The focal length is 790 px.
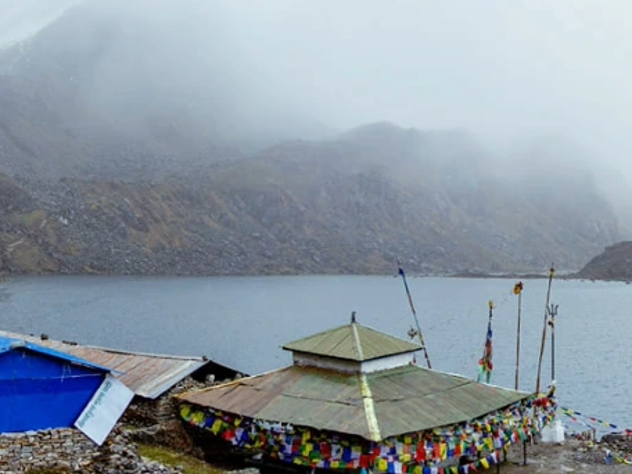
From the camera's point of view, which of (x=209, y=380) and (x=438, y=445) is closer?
(x=438, y=445)

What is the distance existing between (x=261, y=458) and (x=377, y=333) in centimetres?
697

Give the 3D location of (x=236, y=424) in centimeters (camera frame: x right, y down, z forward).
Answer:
(-285, 691, 3006)

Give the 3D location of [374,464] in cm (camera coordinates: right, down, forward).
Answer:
(200, 755, 2660)

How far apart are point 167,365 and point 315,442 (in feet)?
36.4

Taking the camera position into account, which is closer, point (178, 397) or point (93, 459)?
point (93, 459)

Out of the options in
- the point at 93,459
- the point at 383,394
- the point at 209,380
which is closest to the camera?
the point at 93,459

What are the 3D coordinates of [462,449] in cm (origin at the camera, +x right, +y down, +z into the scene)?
(545, 789, 2938)

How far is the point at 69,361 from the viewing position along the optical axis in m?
26.9

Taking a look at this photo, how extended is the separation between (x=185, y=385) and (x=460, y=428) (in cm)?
1276

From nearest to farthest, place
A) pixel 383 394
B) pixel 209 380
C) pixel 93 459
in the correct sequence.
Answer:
pixel 93 459 → pixel 383 394 → pixel 209 380

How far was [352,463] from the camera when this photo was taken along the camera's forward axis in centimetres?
2696

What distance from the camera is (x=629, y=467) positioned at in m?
32.7

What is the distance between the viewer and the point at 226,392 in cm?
3218

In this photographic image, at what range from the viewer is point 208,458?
3129 cm

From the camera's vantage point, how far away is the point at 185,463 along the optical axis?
27.9m

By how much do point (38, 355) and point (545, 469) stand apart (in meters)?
20.2

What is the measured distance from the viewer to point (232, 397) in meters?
31.6

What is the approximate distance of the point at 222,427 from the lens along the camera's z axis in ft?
100

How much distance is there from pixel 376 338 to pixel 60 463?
43.1ft

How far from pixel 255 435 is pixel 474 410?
327 inches

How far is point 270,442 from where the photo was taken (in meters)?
28.9

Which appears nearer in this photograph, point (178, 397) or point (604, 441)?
point (178, 397)
